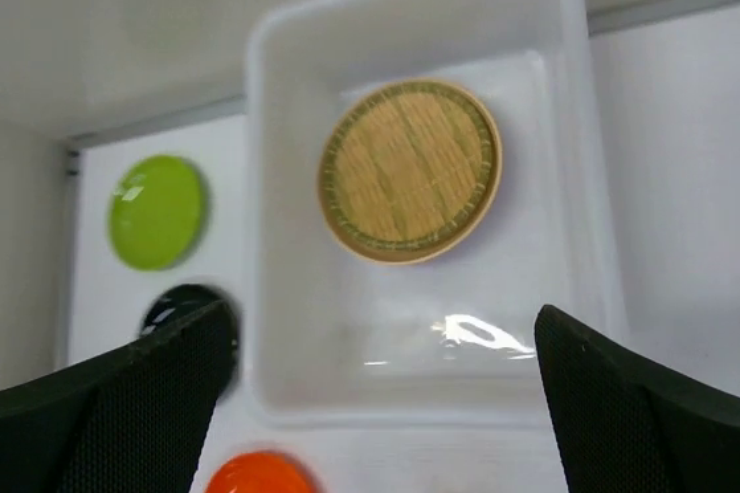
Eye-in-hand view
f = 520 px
- the woven bamboo plate span across: 192 mm
- distance from camera to the woven bamboo plate: 529 mm
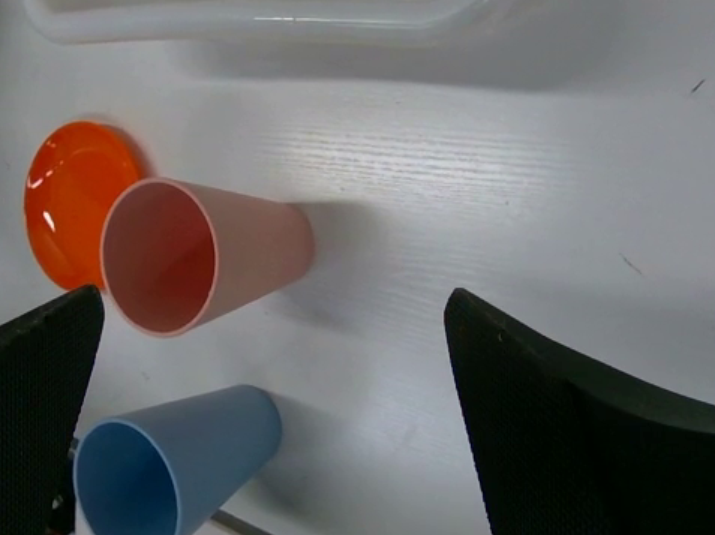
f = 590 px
- distance from camera to the orange plate: 522 mm
